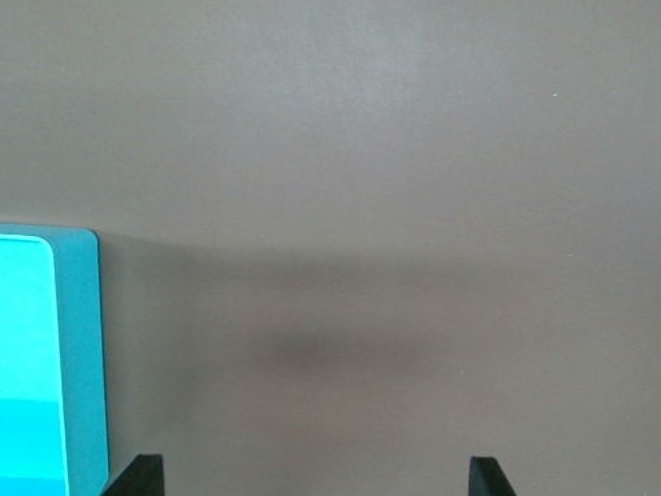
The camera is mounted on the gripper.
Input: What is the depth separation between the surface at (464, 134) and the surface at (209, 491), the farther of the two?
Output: 8.4 cm
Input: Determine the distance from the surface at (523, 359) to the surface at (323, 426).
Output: 23.8 cm
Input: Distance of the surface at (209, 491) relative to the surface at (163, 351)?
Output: 18.2 cm
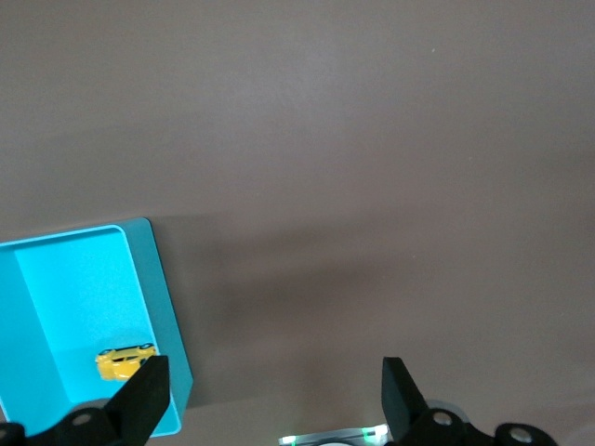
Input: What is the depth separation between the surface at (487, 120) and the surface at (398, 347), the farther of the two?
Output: 8.1 cm
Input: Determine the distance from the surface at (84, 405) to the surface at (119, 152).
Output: 45.1 cm
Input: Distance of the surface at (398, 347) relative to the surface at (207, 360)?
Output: 32.7 cm
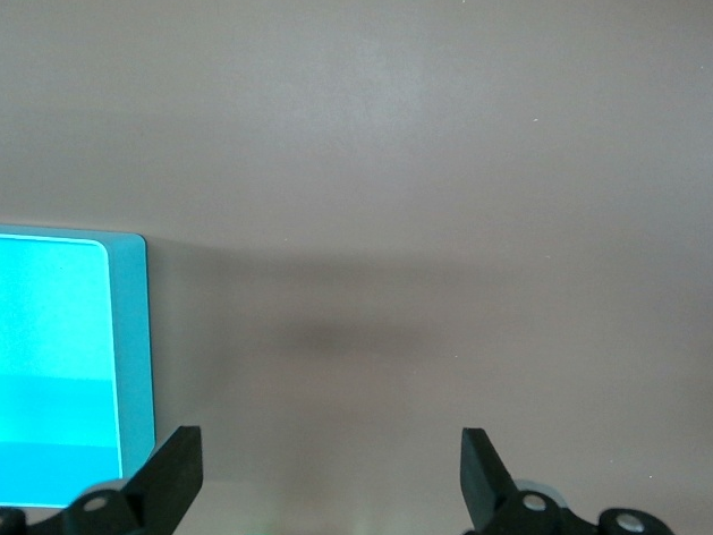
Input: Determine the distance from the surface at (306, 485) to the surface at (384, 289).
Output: 31.0 cm
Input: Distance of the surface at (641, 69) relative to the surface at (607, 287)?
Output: 25.9 cm
